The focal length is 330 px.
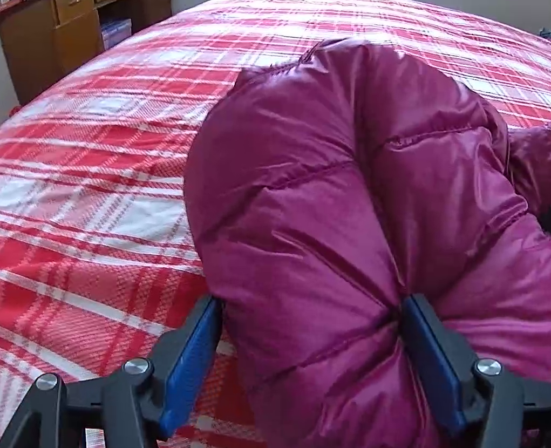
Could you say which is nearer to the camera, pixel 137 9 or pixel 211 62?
pixel 211 62

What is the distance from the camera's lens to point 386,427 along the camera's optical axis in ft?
0.257

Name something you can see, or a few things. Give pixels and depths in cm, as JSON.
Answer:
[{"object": "wooden desk", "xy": [74, 25], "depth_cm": 119.6}, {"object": "magenta quilted puffer jacket", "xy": [361, 187], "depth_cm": 12.3}]

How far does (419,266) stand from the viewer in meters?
0.119

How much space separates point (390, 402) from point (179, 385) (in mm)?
59

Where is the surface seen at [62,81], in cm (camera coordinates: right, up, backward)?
(-36.2, 22.8, -43.0)

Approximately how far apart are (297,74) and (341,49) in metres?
0.028

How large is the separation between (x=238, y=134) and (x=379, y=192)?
60mm

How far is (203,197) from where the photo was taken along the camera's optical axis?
0.126 metres

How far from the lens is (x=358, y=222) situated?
0.115 m

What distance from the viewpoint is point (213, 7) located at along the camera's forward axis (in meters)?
0.749

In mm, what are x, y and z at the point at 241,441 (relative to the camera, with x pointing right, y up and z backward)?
(-17, -93, -120)

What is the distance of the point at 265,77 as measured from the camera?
0.437 feet

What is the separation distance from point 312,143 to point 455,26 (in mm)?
915

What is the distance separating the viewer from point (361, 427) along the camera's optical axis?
0.079 metres

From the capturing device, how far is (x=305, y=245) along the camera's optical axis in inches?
4.29

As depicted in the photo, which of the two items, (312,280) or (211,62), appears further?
(211,62)

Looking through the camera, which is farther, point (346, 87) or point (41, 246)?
point (41, 246)
